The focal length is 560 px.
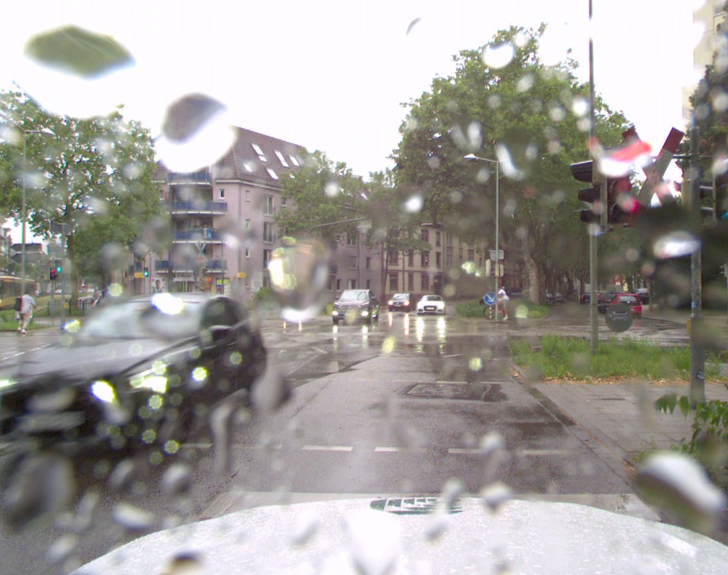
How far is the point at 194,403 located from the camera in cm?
604

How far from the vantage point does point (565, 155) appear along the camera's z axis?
23.0ft

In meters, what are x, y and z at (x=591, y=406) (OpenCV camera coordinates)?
(2.89, 1.48, 6.87)

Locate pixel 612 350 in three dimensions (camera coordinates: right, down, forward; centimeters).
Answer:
(508, 127, 1106)

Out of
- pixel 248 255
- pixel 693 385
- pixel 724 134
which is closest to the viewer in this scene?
pixel 724 134

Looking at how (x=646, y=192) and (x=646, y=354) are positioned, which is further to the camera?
(x=646, y=354)

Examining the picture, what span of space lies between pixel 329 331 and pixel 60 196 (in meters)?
18.9

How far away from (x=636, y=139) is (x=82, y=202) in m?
43.0

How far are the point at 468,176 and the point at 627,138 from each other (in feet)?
90.1

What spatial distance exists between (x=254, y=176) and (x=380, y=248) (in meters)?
21.7

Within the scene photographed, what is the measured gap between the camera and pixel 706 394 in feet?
22.7

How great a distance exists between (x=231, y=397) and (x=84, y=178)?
114ft

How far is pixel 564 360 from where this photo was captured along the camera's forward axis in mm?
10014

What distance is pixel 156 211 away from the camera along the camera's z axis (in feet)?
129

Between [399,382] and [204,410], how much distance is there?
141 inches

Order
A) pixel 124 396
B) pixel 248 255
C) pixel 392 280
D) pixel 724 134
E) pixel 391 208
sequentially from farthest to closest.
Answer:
1. pixel 392 280
2. pixel 391 208
3. pixel 248 255
4. pixel 724 134
5. pixel 124 396

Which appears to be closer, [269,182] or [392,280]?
[269,182]

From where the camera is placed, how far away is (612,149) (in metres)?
6.91

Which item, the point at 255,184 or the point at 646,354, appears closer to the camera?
the point at 646,354

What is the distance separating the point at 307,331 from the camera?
101ft

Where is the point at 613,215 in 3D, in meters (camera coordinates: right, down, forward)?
(3.19, -0.90, 6.91)

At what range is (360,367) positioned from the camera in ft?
34.3

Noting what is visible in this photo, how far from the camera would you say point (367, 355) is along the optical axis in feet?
40.4
